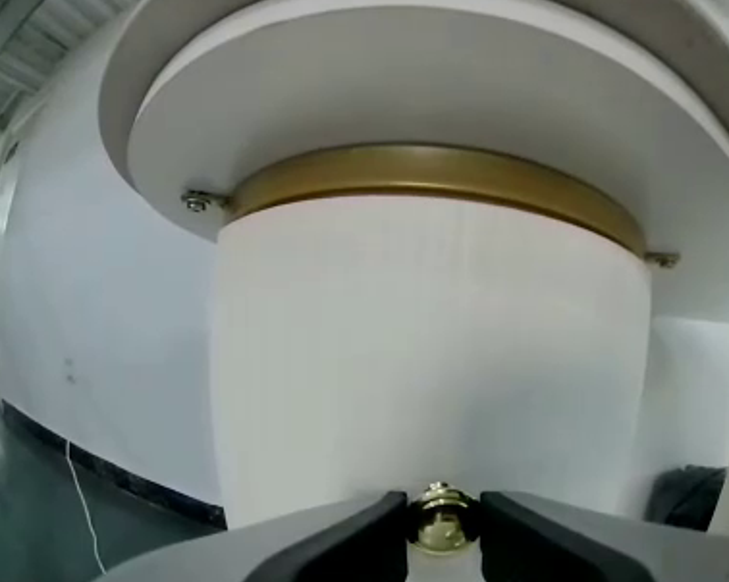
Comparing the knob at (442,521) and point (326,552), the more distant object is the knob at (442,521).
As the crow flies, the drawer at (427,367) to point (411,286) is 3.5 cm.
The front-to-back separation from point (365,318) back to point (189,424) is 67.3 cm.
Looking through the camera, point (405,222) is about 12.8 cm away.
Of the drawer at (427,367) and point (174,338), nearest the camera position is the drawer at (427,367).
